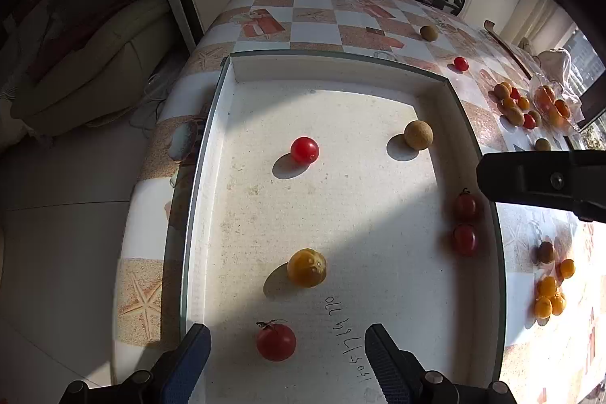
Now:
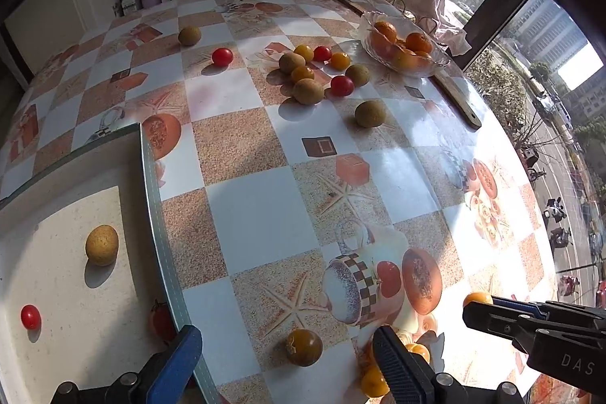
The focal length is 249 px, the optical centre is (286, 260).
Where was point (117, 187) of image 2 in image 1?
[412, 107]
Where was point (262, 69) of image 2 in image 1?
[483, 86]
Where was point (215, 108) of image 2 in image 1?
[467, 97]
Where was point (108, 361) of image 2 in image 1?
[400, 221]
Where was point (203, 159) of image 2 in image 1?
hidden
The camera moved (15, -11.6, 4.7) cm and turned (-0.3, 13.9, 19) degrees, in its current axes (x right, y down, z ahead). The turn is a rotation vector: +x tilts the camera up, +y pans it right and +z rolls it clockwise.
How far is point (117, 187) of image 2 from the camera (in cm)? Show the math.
In image 1: (412, 107)
Lens distortion: too large to triangulate
Estimated depth: about 15.3 cm
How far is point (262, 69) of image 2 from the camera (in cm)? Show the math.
In image 1: (483, 86)
Lens distortion: too large to triangulate
Estimated depth: about 19.5 cm
